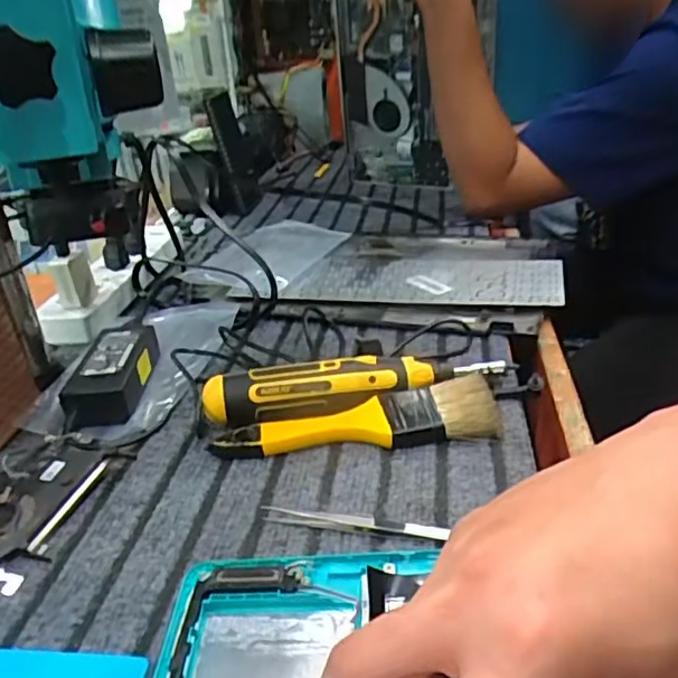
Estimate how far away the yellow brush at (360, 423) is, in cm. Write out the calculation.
Edge pixels: (211, 440), (499, 409)
Real size across the line of sight ≈ 19.5 cm
Size in the image = √((499 − 211)² + (440 − 409)²) = 290 px
Focal length ≈ 660 px
Depth = focal length × real size ÷ size in the image = 660 × 19.5 ÷ 290 = 44.4 cm
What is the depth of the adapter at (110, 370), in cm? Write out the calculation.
Edge pixels: (147, 325), (73, 430)
Real size across the line of sight ≈ 10.2 cm
Size in the image = √((147 − 73)² + (430 − 325)²) = 128 px
Depth = focal length × real size ÷ size in the image = 660 × 10.2 ÷ 128 = 52.6 cm
